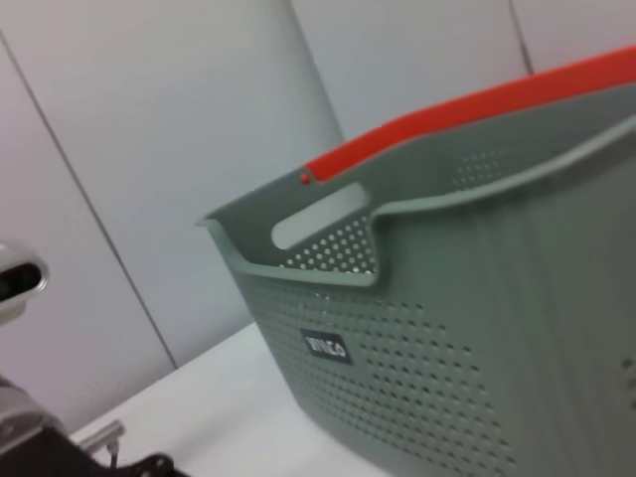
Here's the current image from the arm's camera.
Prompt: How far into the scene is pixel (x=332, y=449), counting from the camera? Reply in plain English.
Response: Seen from the camera, pixel (x=332, y=449) lies at a depth of 0.471 metres.

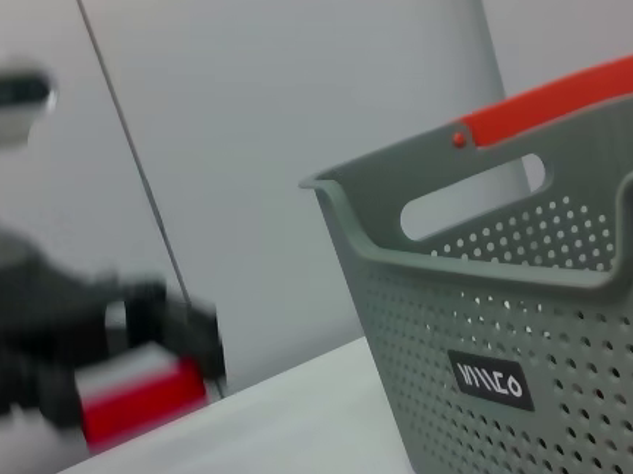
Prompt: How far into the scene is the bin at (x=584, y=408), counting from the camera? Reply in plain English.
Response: Seen from the camera, the bin at (x=584, y=408) lies at a depth of 0.336 metres.

